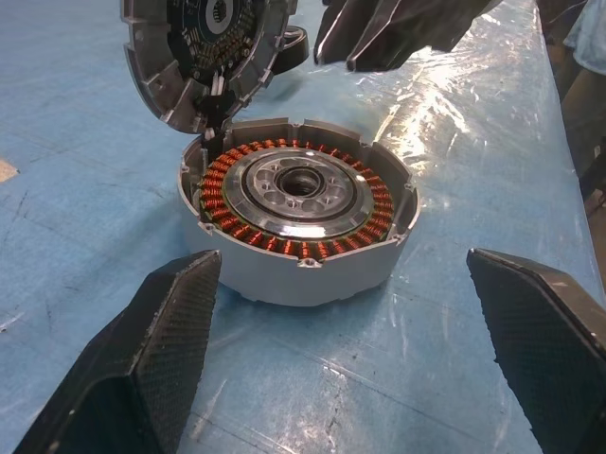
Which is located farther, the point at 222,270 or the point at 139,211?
the point at 139,211

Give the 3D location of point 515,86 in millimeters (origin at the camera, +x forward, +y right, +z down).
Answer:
(359, 208, -141)

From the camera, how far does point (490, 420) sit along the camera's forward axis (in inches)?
4.62

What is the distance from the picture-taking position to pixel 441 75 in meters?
0.35

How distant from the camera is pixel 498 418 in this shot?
0.387 ft

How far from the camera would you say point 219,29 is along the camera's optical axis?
13.8cm

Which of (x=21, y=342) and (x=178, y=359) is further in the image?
(x=21, y=342)

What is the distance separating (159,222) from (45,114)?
4.67 inches

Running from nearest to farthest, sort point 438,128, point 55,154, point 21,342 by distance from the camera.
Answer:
point 21,342
point 55,154
point 438,128

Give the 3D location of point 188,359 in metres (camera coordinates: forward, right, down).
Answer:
(0.081, -0.025, 0.028)

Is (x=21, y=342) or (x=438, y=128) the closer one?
(x=21, y=342)

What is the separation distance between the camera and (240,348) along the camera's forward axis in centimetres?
12.4

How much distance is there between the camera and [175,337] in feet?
0.24

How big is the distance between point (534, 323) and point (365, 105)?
23.2cm

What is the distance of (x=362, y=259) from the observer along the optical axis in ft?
0.40

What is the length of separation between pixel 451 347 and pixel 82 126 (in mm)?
218

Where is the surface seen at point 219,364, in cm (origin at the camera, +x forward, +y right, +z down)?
(12.0, -2.7, 4.3)

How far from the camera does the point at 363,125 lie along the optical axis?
0.25 metres

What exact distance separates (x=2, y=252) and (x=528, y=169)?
286mm

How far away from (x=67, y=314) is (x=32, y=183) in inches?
3.16

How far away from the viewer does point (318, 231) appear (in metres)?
0.13

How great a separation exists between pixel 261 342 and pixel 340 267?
0.125ft

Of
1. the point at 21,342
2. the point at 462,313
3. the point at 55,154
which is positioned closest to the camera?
the point at 21,342
